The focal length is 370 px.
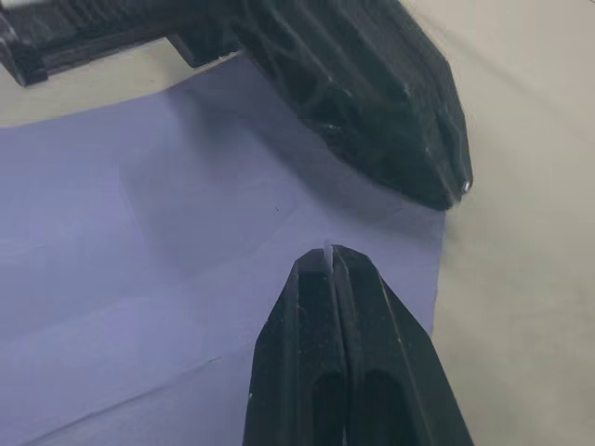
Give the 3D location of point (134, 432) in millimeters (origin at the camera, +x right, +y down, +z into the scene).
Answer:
(-33, 43, 73)

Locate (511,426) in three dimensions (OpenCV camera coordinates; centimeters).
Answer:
(4.7, 4.5, 7.9)

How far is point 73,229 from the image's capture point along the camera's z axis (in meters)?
0.101

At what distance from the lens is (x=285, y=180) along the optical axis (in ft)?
0.366

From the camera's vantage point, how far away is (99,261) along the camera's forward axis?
0.097 meters

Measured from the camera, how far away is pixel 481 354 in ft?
0.287

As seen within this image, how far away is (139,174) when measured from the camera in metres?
0.115

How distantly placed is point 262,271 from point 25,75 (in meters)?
0.068

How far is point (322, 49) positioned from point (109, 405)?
3.47 inches

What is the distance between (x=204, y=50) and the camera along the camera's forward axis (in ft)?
0.333

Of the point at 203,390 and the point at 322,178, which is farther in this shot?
the point at 322,178

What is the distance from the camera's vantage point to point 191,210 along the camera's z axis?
0.102 metres

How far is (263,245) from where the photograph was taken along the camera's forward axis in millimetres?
100

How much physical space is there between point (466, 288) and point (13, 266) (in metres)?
0.119

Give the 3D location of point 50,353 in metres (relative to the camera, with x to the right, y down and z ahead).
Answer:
(-0.058, 0.031, 0.084)

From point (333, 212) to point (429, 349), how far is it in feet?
0.169

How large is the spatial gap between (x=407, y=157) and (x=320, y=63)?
28 mm

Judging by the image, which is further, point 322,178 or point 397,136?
point 322,178

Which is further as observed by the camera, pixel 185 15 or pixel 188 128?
pixel 188 128

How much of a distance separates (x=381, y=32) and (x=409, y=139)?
0.076 ft

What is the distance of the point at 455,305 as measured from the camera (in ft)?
0.307
